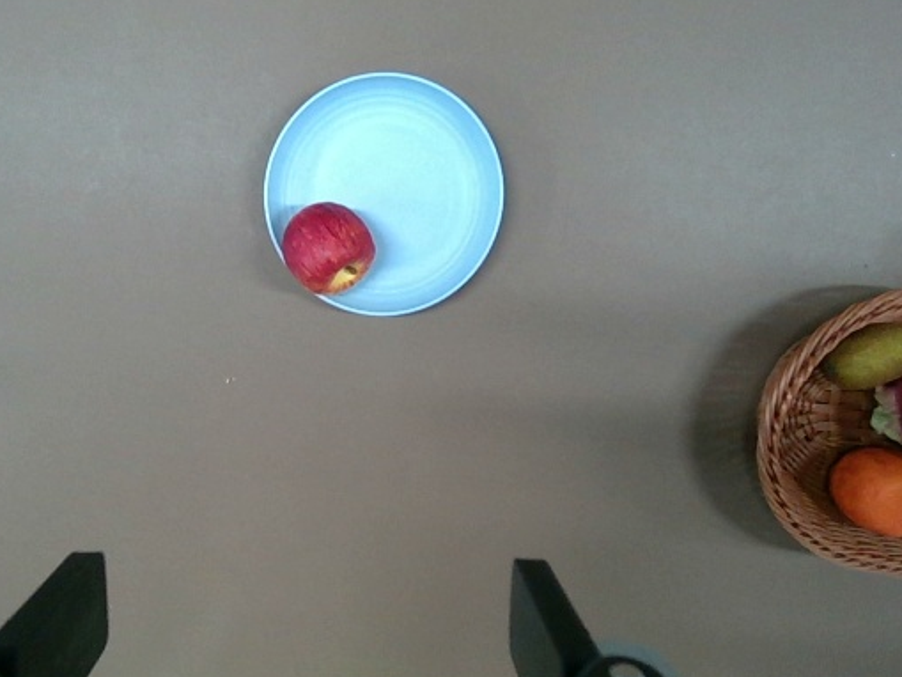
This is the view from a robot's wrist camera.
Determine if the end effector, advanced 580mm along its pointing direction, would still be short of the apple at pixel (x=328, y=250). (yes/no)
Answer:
no
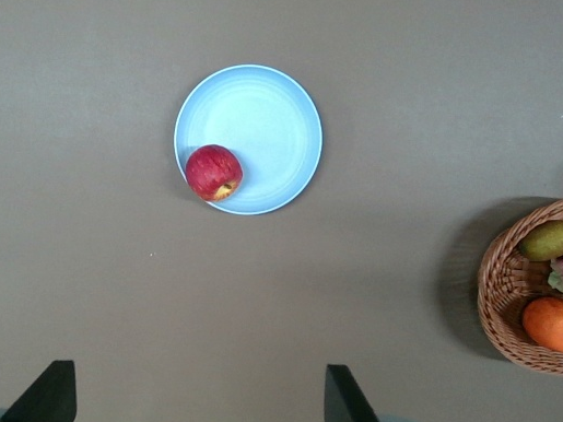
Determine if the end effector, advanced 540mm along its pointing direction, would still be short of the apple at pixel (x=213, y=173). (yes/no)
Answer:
no
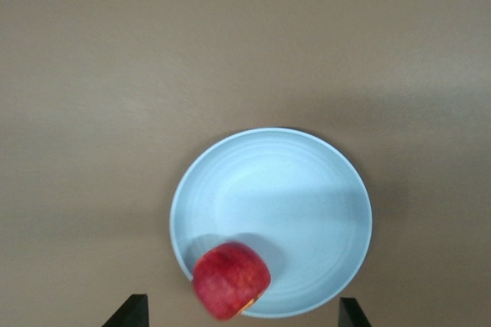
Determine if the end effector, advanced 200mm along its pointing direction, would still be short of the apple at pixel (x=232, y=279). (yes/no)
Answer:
no
